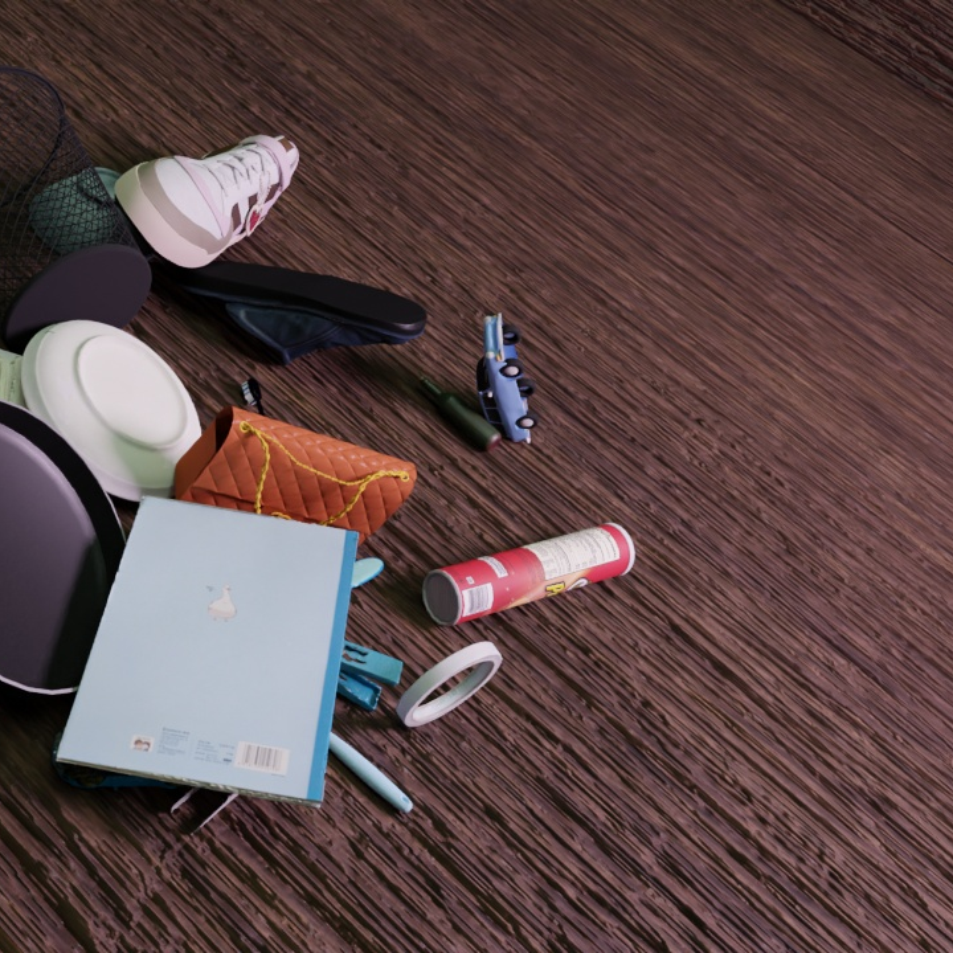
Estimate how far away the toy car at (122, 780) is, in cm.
85.4
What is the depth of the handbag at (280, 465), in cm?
100.8
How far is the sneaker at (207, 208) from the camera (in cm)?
121.7
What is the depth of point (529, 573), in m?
1.071
